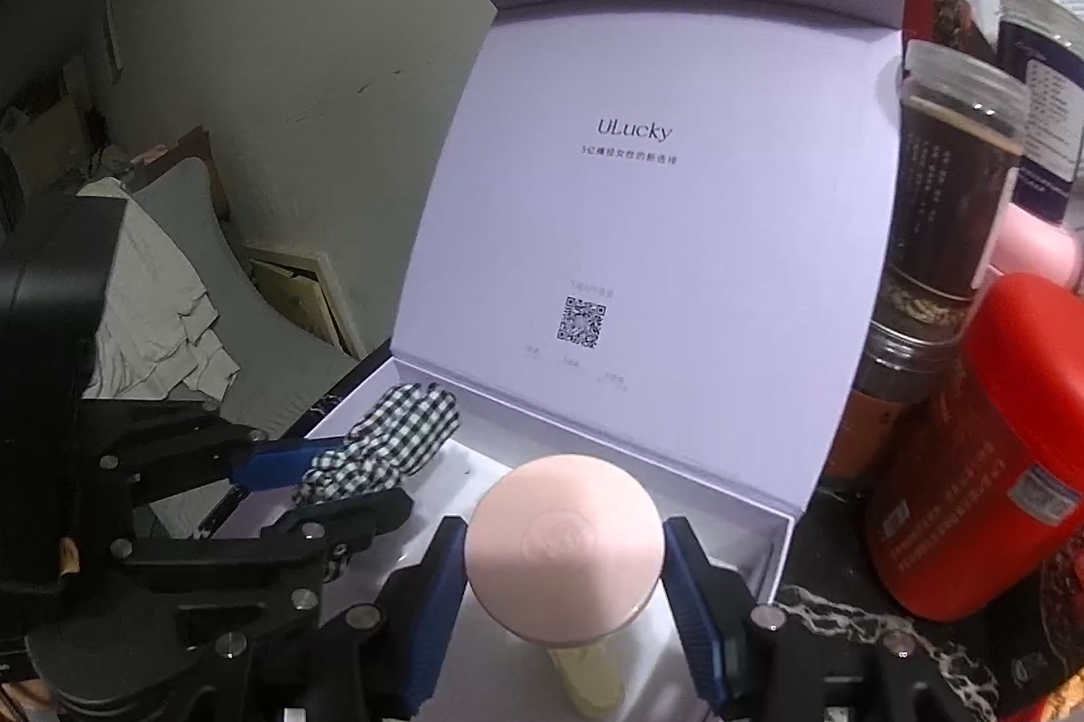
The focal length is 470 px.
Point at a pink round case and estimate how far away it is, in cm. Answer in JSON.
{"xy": [565, 543], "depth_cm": 10.8}
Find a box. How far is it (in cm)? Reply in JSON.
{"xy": [644, 269], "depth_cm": 17.9}
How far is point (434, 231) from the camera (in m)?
0.23
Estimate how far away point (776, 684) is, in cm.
5.8
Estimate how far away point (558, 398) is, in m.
0.20
